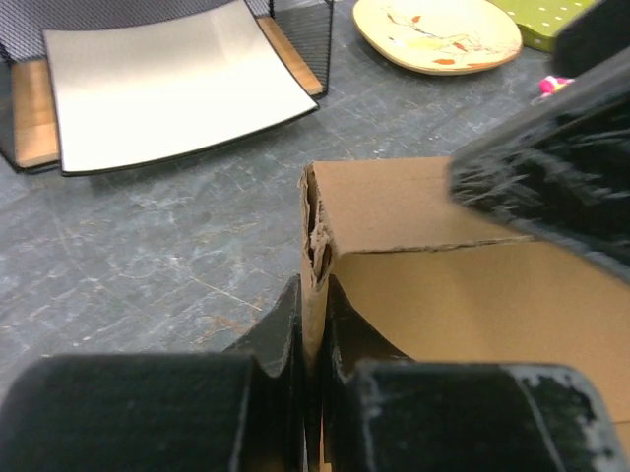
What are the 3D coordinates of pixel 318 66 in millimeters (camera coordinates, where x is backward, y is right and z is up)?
(-394, -2, 175)

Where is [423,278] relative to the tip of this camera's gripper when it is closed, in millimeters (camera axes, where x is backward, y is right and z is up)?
(-25, 48, 0)

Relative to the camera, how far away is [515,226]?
0.080m

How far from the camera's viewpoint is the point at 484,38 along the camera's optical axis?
1.548 ft

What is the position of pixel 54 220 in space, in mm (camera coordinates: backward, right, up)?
(-307, -214, 13)

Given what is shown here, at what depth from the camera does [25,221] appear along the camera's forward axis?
0.305 metres

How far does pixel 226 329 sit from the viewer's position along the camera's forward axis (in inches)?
10.35

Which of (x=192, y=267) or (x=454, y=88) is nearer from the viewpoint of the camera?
(x=192, y=267)

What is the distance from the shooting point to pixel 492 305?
0.592 feet

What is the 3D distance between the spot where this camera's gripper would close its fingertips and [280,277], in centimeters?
14.1

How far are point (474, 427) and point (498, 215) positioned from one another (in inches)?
2.39

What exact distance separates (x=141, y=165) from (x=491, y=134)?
0.952 feet

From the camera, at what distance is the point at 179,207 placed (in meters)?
0.320

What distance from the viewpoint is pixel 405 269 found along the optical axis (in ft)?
0.564

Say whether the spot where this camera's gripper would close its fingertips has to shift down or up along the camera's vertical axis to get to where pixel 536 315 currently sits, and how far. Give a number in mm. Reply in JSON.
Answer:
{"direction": "down", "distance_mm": 19}

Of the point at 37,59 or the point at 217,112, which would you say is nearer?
the point at 217,112

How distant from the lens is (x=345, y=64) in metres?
0.448

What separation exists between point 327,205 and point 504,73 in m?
0.450

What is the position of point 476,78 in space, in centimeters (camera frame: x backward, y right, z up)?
(-44.3, 18.1, 18.4)

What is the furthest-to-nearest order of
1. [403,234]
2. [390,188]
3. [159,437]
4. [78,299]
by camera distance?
[78,299], [390,188], [403,234], [159,437]

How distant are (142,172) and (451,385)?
14.09 inches

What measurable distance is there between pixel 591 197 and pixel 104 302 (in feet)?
0.953

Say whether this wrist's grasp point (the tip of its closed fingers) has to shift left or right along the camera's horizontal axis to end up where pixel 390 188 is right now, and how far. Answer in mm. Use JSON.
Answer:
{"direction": "right", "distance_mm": 22}

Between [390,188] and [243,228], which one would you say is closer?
[390,188]

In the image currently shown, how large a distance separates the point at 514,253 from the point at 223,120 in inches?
10.25

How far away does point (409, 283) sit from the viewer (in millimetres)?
173

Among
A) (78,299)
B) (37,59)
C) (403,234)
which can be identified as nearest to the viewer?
(403,234)
